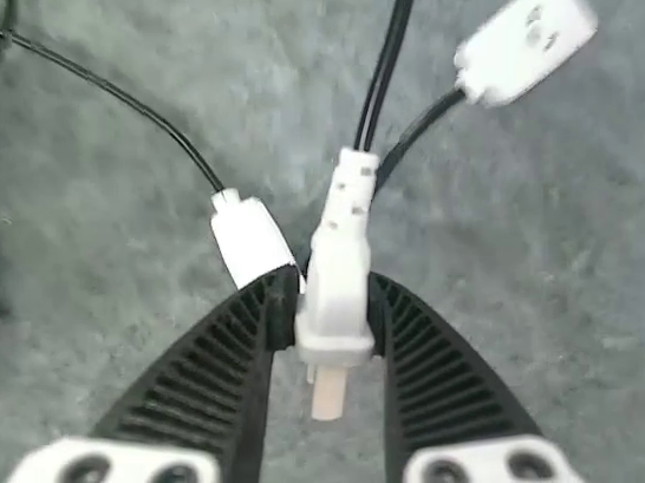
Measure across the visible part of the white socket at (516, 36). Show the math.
Physical size ≈ 3.2 cm
Edges: (496, 12), (548, 75)
Apparent size = √((548 - 496)² + (75 - 12)²) = 82 px
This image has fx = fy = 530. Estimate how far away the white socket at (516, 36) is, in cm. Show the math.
Distance from the camera = focal length × physical size / apparent size = 530 × 3.2 / 82 = 20.7 cm
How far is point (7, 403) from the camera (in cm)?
18.8
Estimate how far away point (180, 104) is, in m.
0.202
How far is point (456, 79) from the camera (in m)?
0.223
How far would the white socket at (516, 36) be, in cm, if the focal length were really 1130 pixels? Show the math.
Distance from the camera = focal length × physical size / apparent size = 1130 × 3.2 / 82 = 44.1 cm
